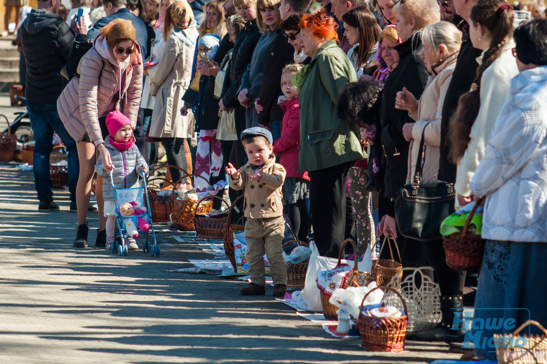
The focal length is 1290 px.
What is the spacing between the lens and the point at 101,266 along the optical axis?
467 inches

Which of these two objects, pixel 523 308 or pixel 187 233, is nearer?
pixel 523 308

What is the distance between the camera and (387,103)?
8766 millimetres

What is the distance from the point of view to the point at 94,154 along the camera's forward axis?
13.4 meters

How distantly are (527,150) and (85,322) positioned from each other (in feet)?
12.1

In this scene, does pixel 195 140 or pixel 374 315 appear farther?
pixel 195 140

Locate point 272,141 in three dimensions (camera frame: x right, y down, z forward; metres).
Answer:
(0.00, -0.34, 10.75)

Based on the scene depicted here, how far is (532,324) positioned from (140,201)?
7.56m

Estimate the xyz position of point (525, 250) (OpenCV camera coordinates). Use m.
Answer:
(1.21, 0.33, 6.20)

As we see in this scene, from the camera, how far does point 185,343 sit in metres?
7.79

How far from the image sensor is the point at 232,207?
11062 mm

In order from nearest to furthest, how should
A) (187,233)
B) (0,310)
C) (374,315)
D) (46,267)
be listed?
1. (374,315)
2. (0,310)
3. (46,267)
4. (187,233)

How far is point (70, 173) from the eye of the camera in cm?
1698

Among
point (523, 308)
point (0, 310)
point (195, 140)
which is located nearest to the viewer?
point (523, 308)

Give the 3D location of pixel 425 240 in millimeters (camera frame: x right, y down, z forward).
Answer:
(856, 330, 7301)

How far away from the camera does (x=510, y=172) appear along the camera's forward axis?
617 centimetres

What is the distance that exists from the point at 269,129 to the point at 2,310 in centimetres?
472

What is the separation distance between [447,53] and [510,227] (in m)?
1.97

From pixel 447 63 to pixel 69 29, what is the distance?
31.5 ft

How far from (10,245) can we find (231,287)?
344cm

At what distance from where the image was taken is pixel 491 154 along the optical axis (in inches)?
244

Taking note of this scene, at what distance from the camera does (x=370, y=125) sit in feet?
30.5

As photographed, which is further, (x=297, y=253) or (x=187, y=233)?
(x=187, y=233)
